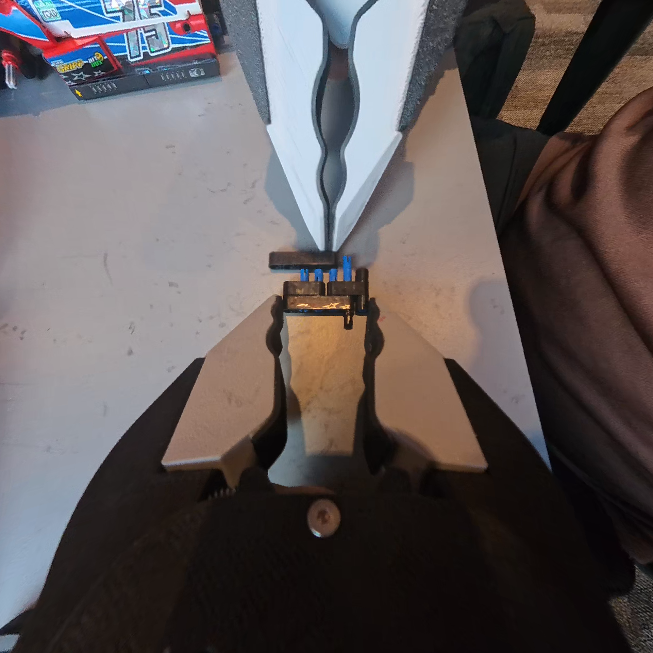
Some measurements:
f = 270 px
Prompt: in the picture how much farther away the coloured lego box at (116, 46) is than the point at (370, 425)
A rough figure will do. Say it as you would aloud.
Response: Four inches.

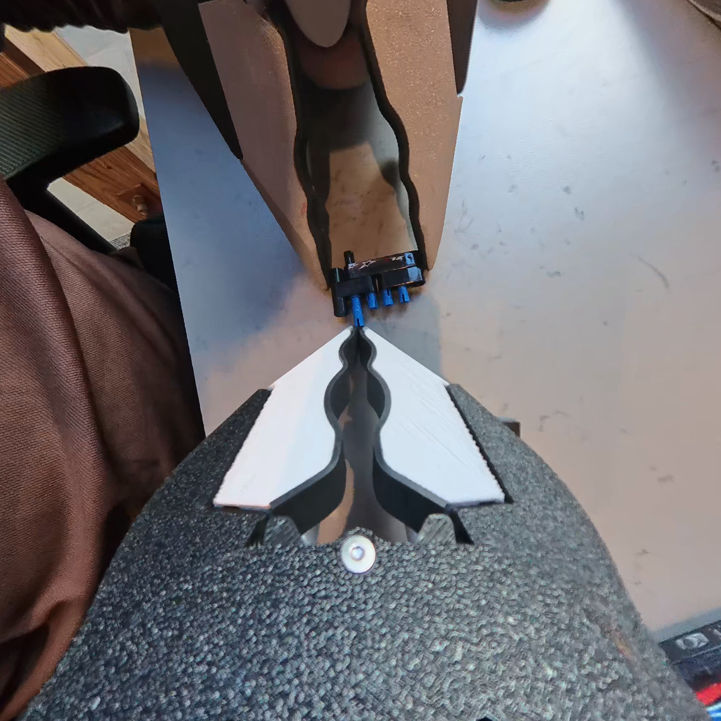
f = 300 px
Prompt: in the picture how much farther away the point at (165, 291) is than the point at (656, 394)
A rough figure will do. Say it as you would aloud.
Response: Six inches.

